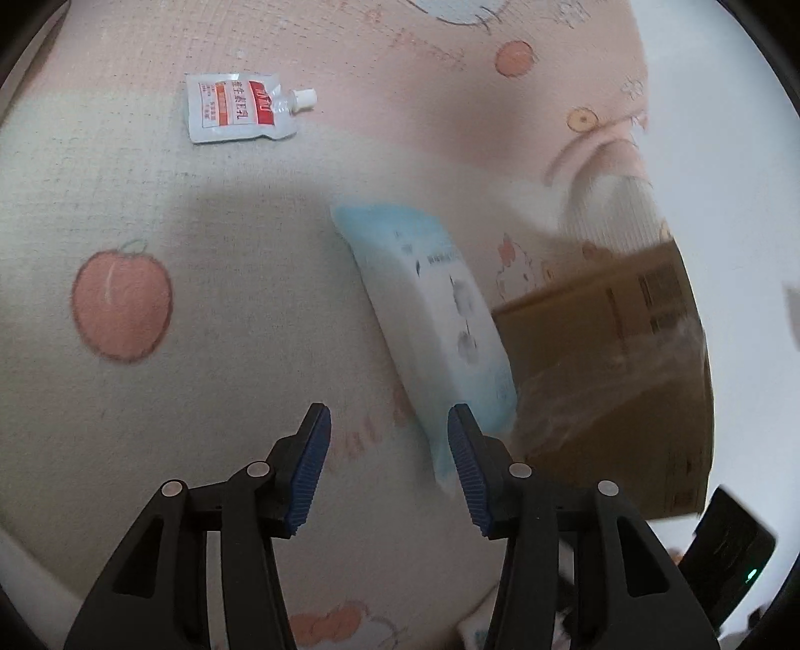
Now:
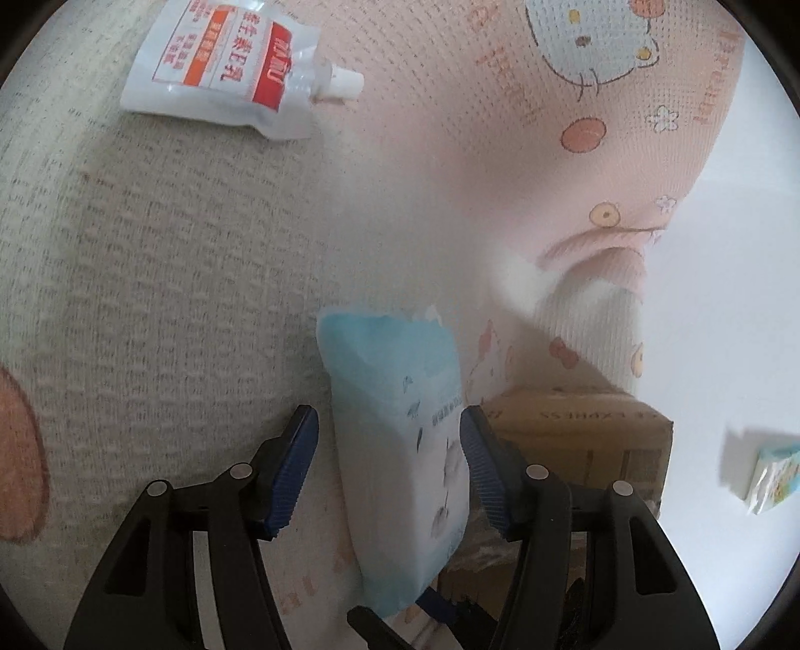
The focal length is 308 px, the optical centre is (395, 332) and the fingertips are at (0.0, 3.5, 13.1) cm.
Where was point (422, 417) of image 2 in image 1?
[417, 255]
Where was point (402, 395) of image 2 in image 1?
[396, 240]
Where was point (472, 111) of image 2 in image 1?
[409, 80]
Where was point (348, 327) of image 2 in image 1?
[353, 213]
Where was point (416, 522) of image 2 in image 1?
[440, 338]
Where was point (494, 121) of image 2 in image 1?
[431, 80]
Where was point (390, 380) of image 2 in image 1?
[384, 233]
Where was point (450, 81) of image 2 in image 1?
[380, 67]
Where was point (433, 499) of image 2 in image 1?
[452, 321]
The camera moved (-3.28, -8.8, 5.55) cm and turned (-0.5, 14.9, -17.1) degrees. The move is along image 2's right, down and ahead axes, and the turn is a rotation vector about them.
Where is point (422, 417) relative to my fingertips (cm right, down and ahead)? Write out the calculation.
In image 1: (417, 255)
Lens distortion: small
Without the rotation = (417, 255) rotated by (0.5, -14.9, 17.1) degrees = (360, 250)
Disparity in y = 250 − 417 = -167 px
Pixels from centre = 250 − 332 = -82 px
Depth = (focal length × move down − pixels from centre × move ahead) / disparity = (308 × (-8.8) − (-82) × 5.55) / (-167) = (-2710.4 − (-455.1)) / (-167) = -2255.3 / (-167) = 13.5 cm
Right of the camera ≈ 1.2 cm
Down from the camera ≈ 3.9 cm
Offset = (right, down, depth) − fingertips = (1.2, 3.9, 13.5) − (0.0, 3.5, 13.1) = (1.2, 0.4, 0.4) cm
Between the fingers? yes
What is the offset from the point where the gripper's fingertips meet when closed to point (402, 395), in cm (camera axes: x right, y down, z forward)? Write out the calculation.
In image 1: (396, 240)
Lens distortion: small
Without the rotation = (396, 240) rotated by (0.5, -14.9, 17.1) degrees = (344, 227)
Disparity in y = 227 − 395 = -168 px
Pixels from centre = 227 − 332 = -105 px
Depth = (focal length × move down − pixels from centre × move ahead) / disparity = (308 × (-8.8) − (-105) × 5.55) / (-168) = (-2710.4 − (-582.75)) / (-168) = -2127.65 / (-168) = 12.7 cm
Right of the camera = (x − centre x) × depth / focal length = (402 − 395) × 12.7 / 308 = 0.3 cm
Down from the camera = (y − centre y) × depth / focal length = (395 − 332) × 12.7 / 308 = 2.6 cm
Offset = (right, down, depth) − fingertips = (0.3, 2.6, 12.7) − (0.0, 3.5, 13.1) = (0.3, -0.9, -0.4) cm
Between the fingers? yes
